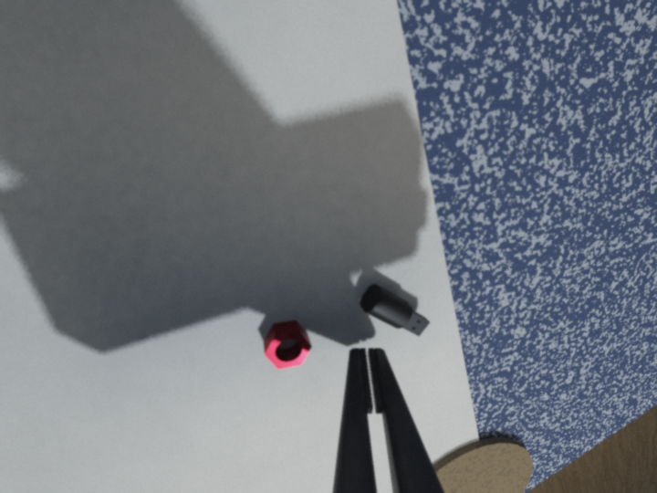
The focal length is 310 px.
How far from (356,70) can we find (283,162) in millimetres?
38

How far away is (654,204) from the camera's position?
0.162m

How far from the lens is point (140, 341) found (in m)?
0.114

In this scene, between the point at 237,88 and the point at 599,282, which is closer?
the point at 237,88

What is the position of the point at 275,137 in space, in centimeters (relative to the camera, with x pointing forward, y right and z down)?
(10.2, -1.7, -3.5)

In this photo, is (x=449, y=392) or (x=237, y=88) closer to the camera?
(x=237, y=88)

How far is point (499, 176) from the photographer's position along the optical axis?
131 millimetres

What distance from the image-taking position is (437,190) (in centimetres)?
12.6

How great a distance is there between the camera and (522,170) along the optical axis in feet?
0.437

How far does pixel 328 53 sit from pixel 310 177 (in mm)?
38

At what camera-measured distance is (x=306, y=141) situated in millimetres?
105

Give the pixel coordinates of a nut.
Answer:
[290, 352]

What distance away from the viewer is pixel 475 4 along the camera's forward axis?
10.5cm

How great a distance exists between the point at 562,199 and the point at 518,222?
2.4 centimetres

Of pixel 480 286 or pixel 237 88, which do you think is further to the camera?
pixel 480 286

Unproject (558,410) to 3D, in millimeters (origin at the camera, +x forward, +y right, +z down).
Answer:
(208, 153, 108)

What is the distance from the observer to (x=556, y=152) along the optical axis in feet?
0.441

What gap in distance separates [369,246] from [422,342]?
0.061m

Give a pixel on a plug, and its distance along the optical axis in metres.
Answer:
(392, 309), 0.124 metres
